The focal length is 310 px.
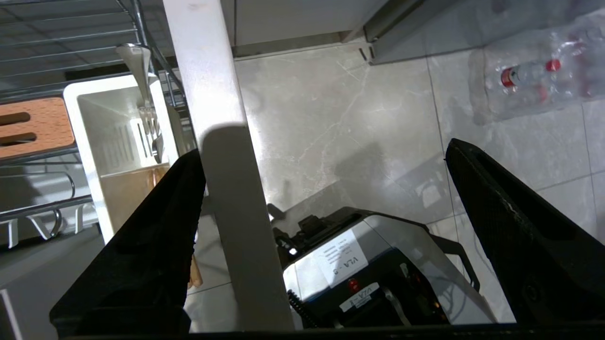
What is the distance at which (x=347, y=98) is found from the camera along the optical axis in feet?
2.972

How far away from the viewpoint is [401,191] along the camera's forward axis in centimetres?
96.3

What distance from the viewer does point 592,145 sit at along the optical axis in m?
1.105

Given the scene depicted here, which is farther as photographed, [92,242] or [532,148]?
[532,148]

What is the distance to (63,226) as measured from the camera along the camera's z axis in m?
0.620

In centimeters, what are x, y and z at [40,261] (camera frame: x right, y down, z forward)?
(-40.5, 13.8, 50.0)

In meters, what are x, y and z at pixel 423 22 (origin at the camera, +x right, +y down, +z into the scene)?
(0.266, -0.315, 0.633)

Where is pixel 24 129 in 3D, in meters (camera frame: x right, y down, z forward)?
(-0.223, -0.038, 0.259)

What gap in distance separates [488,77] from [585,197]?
2.019ft

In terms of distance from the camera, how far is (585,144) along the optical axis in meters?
1.098

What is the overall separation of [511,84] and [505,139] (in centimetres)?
20.0

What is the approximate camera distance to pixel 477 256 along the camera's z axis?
3.419 ft

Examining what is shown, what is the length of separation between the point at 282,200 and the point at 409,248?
1.195ft

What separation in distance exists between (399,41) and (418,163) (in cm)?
39.0

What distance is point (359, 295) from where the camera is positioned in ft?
2.252

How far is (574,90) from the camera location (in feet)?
2.671

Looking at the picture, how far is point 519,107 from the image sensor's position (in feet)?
2.972

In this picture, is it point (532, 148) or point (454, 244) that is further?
point (532, 148)

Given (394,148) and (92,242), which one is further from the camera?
(394,148)

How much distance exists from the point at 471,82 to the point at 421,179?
0.360m

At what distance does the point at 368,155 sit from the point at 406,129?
0.486 ft
